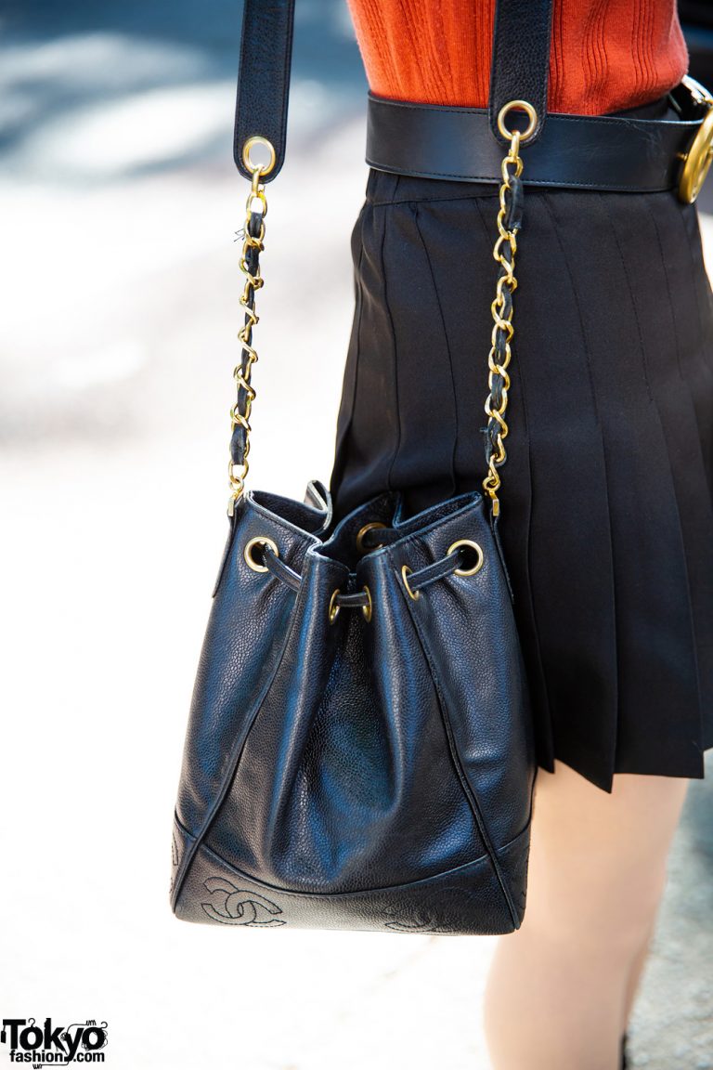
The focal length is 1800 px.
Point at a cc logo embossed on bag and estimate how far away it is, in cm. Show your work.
Position in the image: (239, 906)
Edges: (203, 885), (286, 922)
Size in the image = √((286 - 203)² + (922 - 885)²) = 91 px
True size ≈ 5.3 cm
Depth = focal length × true size / size in the image = 1800 × 5.3 / 91 = 104.8 cm
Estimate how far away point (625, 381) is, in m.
1.04
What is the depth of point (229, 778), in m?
1.04
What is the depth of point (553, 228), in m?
1.01
